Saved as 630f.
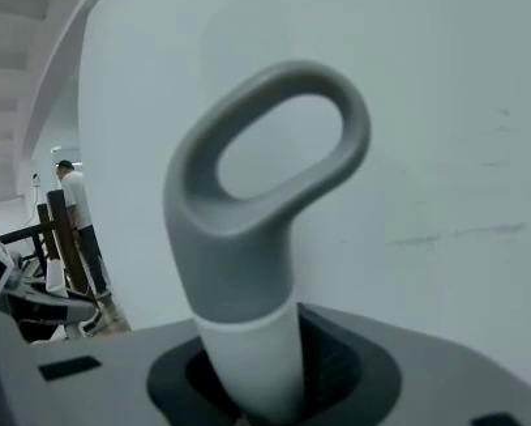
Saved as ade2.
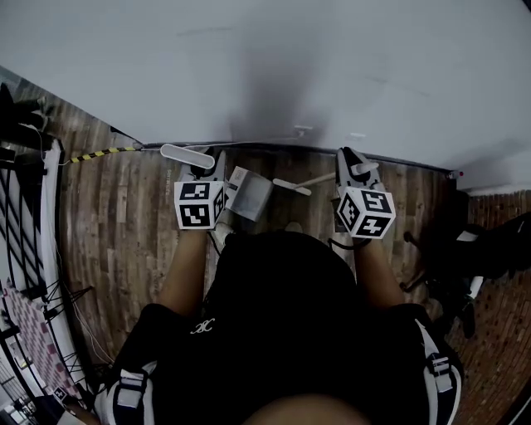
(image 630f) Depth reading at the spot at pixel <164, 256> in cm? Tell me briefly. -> Somewhere near 55.9 cm.
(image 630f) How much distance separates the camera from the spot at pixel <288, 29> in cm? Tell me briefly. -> About 27.9 cm.
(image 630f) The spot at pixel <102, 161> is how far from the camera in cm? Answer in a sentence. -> I'd say 61.5 cm.
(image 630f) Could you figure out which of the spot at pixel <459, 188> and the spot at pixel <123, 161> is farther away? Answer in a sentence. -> The spot at pixel <123, 161> is farther.
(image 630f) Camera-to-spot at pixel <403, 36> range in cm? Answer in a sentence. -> It's 20.8 cm away.
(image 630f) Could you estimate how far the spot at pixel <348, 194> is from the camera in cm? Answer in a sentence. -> Its depth is about 31.4 cm.
